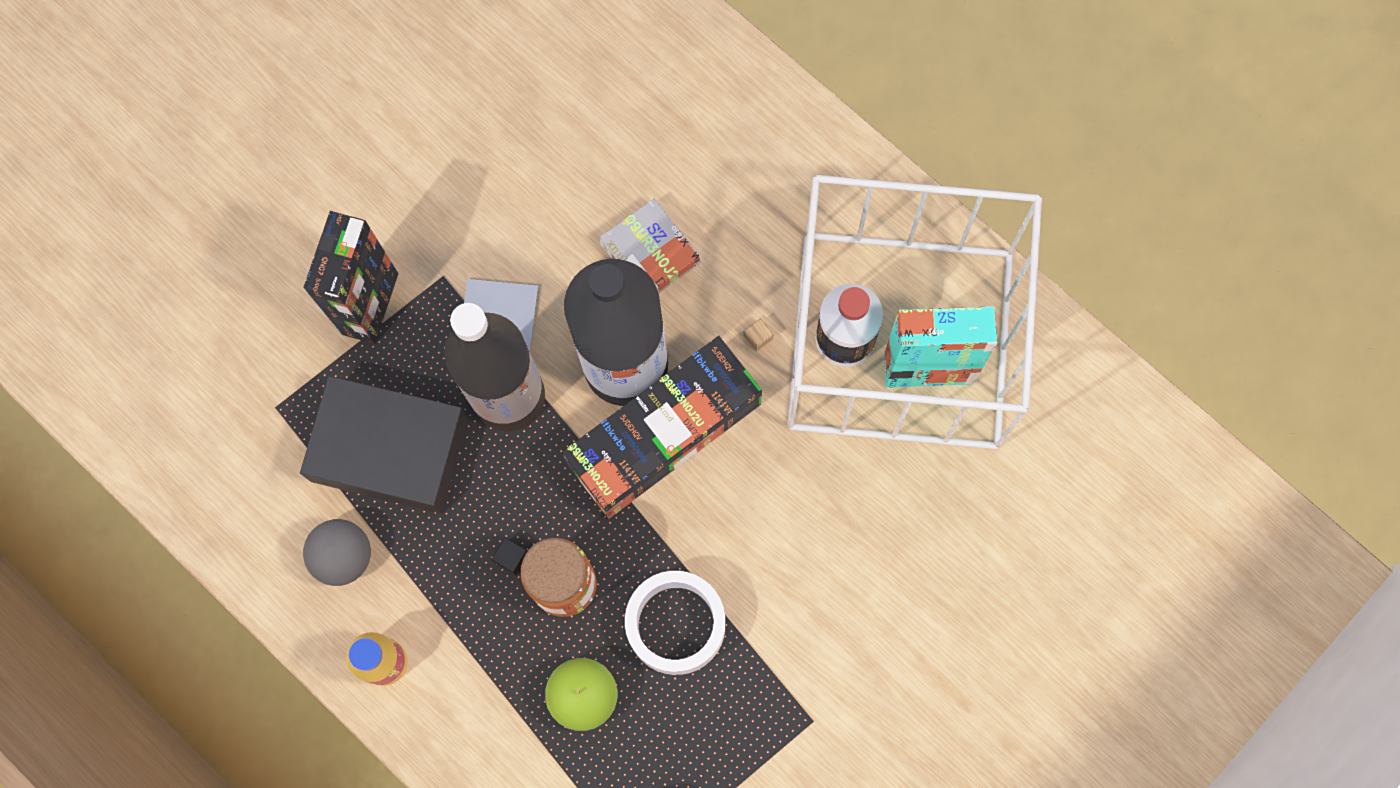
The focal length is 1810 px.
the box located at (939,346) range from camera (feet)	6
camera depth of the block located at (758,334) (feet)	6
farther one between the spot at pixel (98,587) and the bottle located at (376,659)	spot at pixel (98,587)
straight-line distance the box located at (939,346) to the spot at pixel (1186,429) (feet)	1
depth of the spot at pixel (711,198) (feet)	6
depth to the spot at pixel (754,366) (feet)	6
the spot at pixel (714,603) depth from viewpoint (feet)	6
the spot at pixel (98,587) → the spot at pixel (754,366) length (feet)	4
